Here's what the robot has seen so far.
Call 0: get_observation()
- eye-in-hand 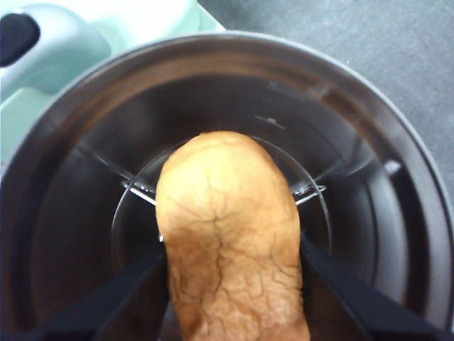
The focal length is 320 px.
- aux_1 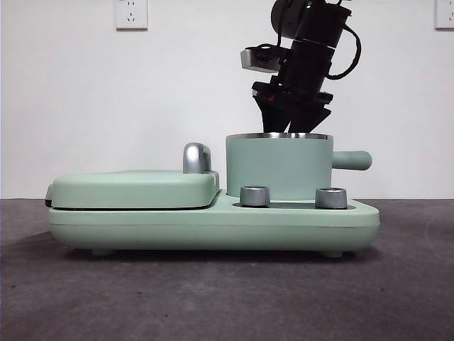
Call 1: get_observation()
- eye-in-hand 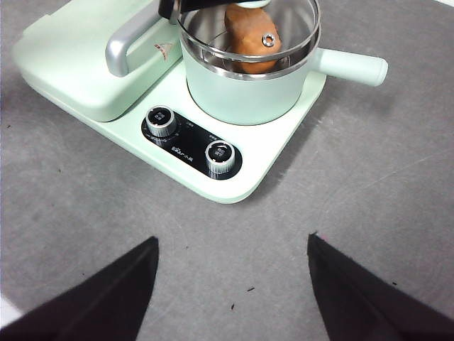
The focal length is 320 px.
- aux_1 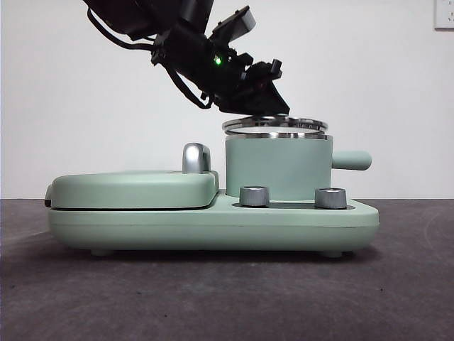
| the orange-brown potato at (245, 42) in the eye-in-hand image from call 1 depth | 351 mm. |
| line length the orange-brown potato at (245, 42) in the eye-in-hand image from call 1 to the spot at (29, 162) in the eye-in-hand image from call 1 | 318 mm. |
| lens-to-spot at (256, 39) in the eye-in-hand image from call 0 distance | 107 mm. |
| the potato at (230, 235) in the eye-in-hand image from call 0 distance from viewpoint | 105 mm. |
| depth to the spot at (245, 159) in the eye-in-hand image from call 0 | 109 mm. |
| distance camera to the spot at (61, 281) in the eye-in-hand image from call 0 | 126 mm. |
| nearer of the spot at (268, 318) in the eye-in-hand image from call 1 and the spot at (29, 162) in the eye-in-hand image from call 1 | The spot at (268, 318) in the eye-in-hand image from call 1. |
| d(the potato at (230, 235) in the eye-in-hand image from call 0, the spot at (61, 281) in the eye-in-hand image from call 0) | 73 mm. |
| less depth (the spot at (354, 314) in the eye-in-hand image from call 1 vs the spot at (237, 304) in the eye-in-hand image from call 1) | The spot at (354, 314) in the eye-in-hand image from call 1. |
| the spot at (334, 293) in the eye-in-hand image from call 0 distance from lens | 81 mm. |
